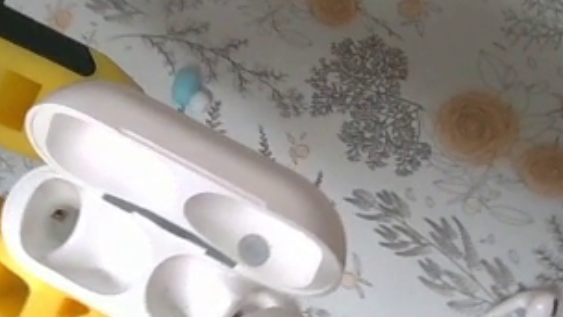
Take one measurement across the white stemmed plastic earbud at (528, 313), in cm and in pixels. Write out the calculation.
True span: about 3.3 cm
Opposite edges: (486, 313), (560, 313)
Span in the image = 560 - 486 = 74 px
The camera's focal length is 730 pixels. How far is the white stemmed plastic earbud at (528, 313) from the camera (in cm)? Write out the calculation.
Depth = focal length * true span / span in the image = 730 * 3.3 / 74 = 32.6 cm
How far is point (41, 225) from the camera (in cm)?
13.6
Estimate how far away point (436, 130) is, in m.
0.382
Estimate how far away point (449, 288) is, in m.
0.356
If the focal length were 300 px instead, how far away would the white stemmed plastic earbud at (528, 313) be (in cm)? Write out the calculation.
Depth = focal length * true span / span in the image = 300 * 3.3 / 74 = 13.4 cm
